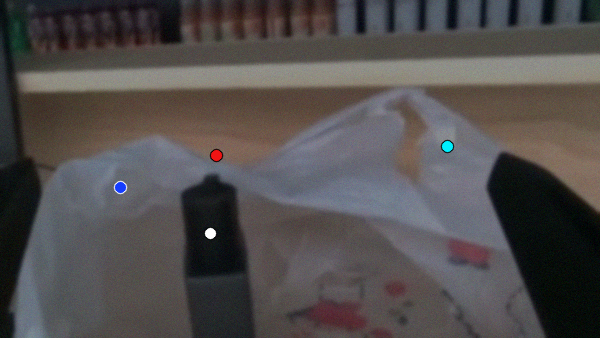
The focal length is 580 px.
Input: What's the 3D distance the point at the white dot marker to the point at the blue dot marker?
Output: 2.9 in
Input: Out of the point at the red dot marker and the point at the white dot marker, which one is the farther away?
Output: The point at the red dot marker
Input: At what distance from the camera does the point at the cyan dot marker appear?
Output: 14.0 in
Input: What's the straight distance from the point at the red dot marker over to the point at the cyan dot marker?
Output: 10.9 in
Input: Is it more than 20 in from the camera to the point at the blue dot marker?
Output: No
